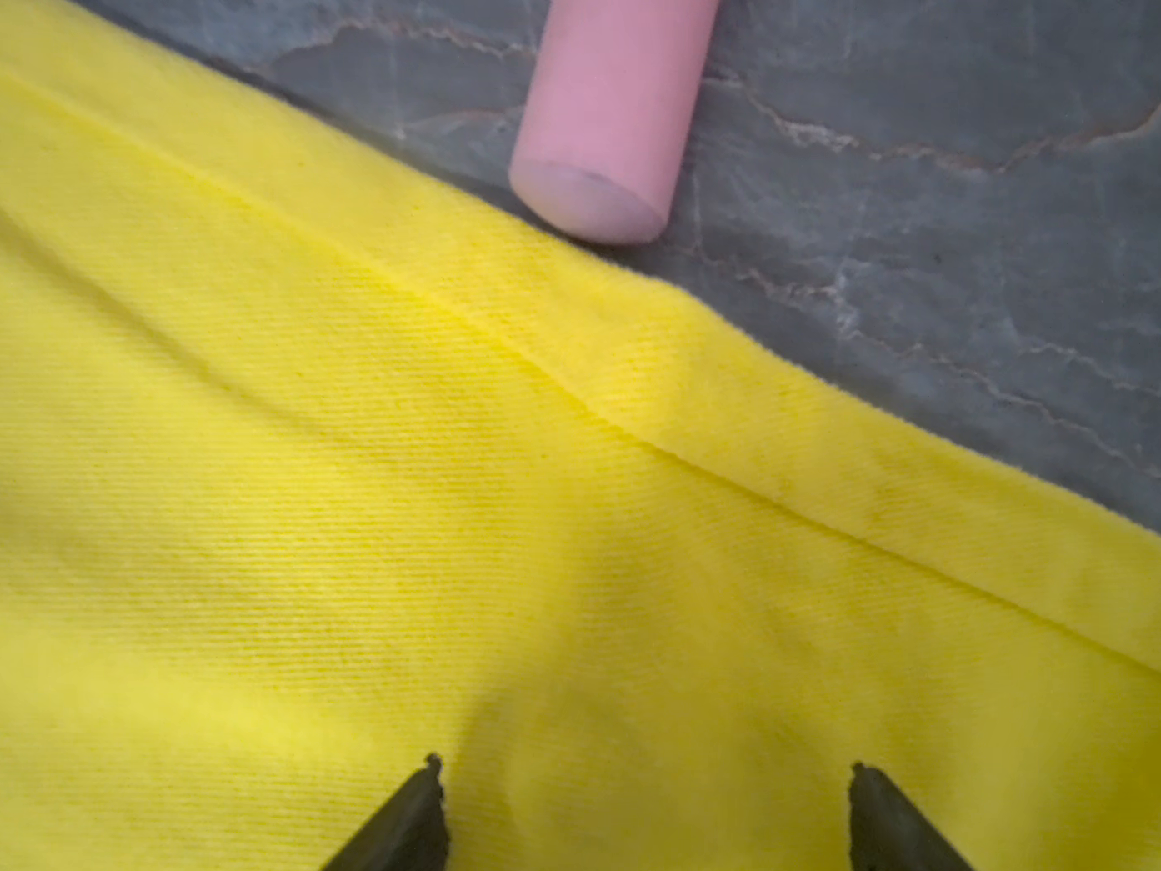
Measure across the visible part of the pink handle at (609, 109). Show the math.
Real size: about 2.5 cm
Edges: (529, 90), (690, 129)
Size in pixels = sqrt((690 - 529)^2 + (129 - 90)^2) = 166 px
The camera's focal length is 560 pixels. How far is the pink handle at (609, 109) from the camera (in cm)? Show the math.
Distance from the camera = focal length * real size / size in pixels = 560 * 2.5 / 166 = 8.4 cm
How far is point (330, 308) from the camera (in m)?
0.098
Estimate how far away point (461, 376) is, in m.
0.100
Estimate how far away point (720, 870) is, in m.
0.101
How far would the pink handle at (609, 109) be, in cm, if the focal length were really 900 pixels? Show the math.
Distance from the camera = focal length * real size / size in pixels = 900 * 2.5 / 166 = 13.6 cm
